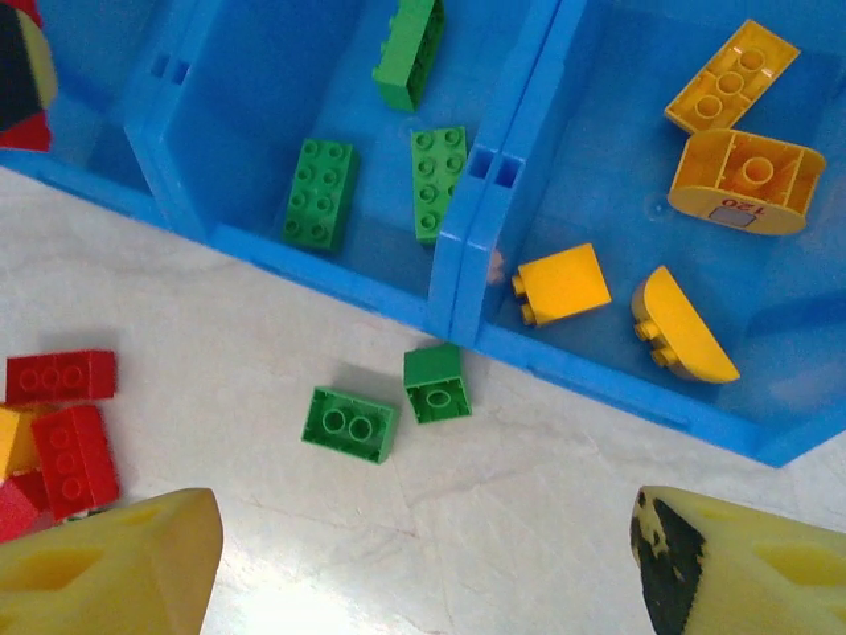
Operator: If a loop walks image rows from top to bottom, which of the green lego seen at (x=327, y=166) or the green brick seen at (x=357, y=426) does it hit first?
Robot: The green lego.
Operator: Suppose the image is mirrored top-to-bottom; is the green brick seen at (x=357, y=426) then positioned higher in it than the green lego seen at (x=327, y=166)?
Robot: Yes.
